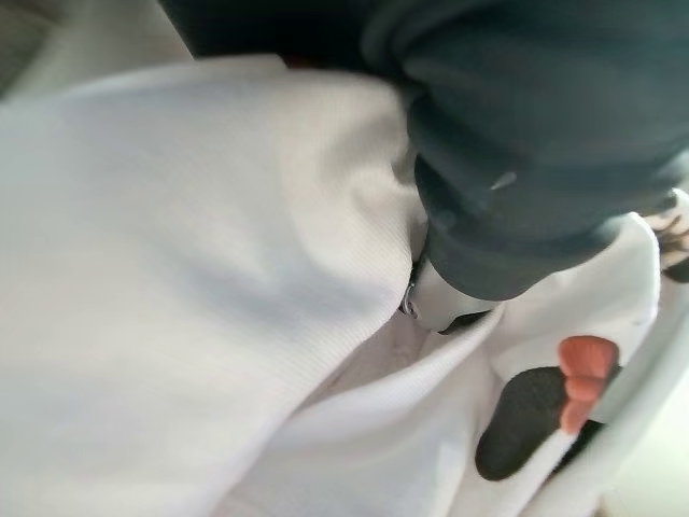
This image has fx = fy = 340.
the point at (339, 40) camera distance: 2.7in.
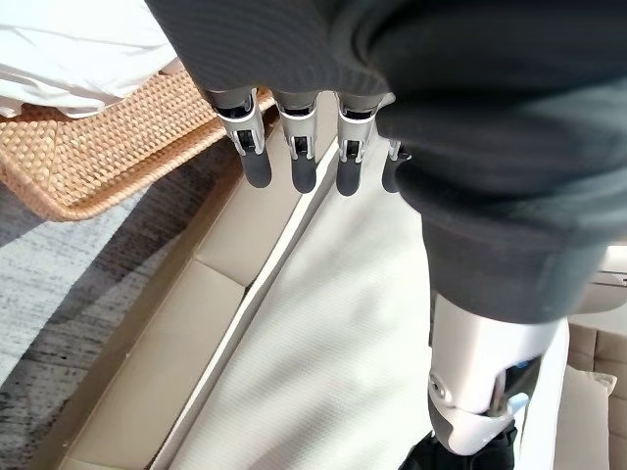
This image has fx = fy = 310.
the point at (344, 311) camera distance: 13.8in.
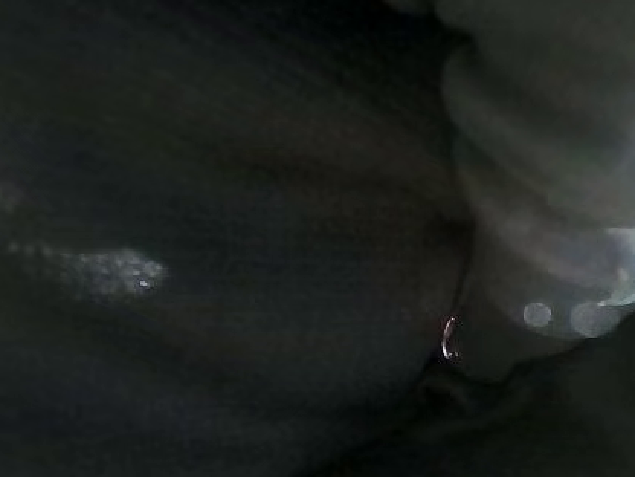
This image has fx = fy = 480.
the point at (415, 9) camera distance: 2.7in.
